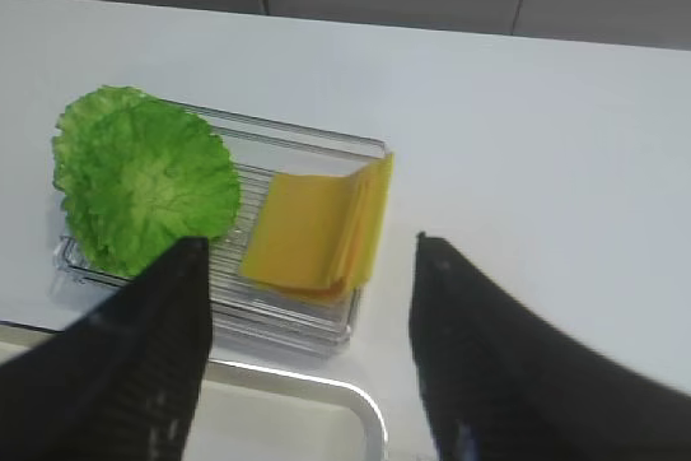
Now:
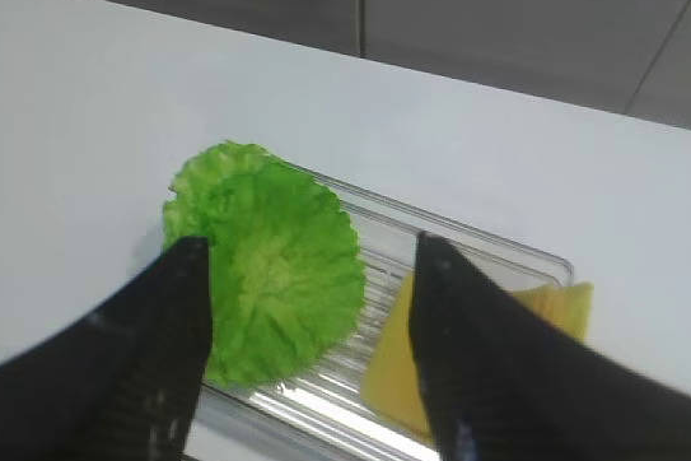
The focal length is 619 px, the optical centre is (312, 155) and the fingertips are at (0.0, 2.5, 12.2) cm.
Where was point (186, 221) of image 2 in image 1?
[72, 151]
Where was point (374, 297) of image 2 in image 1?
[247, 200]
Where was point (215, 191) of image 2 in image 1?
[97, 126]
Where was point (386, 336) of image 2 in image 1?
[256, 227]
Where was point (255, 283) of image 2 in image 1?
[144, 198]
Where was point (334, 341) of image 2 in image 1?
[216, 237]
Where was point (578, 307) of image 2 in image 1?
[384, 173]
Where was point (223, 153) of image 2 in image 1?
[102, 96]
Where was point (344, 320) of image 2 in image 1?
[224, 220]
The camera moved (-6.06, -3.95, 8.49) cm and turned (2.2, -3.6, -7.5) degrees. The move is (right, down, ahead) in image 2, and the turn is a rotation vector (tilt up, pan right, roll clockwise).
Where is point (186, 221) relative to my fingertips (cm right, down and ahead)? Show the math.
In image 1: (72, 151)
Lens distortion: small
Corrected for the turn = (72, 151) rotated by (-2.2, 3.6, 7.5) degrees = (117, 146)
Disparity in y = 146 - 221 = -75 px
Pixels from centre = 146 - 155 = -9 px
Depth = (focal length · move down - pixels from centre · move ahead) / disparity = (619 · (-3.95) - (-9) · 8.49) / (-75) = (-2445.05 - (-76.41)) / (-75) = -2368.64 / (-75) = 31.6 cm
Right of the camera = (x - centre x) · depth / focal length = (186 - 312) · 31.6 / 619 = -6.4 cm
Down from the camera = (y - centre y) · depth / focal length = (221 - 155) · 31.6 / 619 = 3.4 cm
From the fingertips = (right, down, depth) - fingertips = (-6.4, 3.4, 31.6) - (0.0, 2.5, 12.2) = (-6.4, 0.9, 19.4) cm
Between the fingers? no
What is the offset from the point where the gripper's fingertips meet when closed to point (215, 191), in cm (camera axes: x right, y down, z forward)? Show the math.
In image 1: (97, 126)
Lens distortion: small
Corrected for the turn = (97, 126) rotated by (-2.2, 3.6, 7.5) degrees = (144, 125)
Disparity in x = 144 - 215 = -71 px
Pixels from centre = 144 - 312 = -168 px
Depth = (focal length · move right - pixels from centre · move ahead) / disparity = (619 · (-6.06) - (-168) · 8.49) / (-71) = (-3751.14 - (-1426.32)) / (-71) = -2324.82 / (-71) = 32.7 cm
Right of the camera = (x - centre x) · depth / focal length = (215 - 312) · 32.7 / 619 = -5.1 cm
Down from the camera = (y - centre y) · depth / focal length = (191 - 155) · 32.7 / 619 = 1.9 cm
From the fingertips = (right, down, depth) - fingertips = (-5.1, 1.9, 32.7) - (0.0, 2.5, 12.2) = (-5.1, -0.6, 20.5) cm
Between the fingers? no
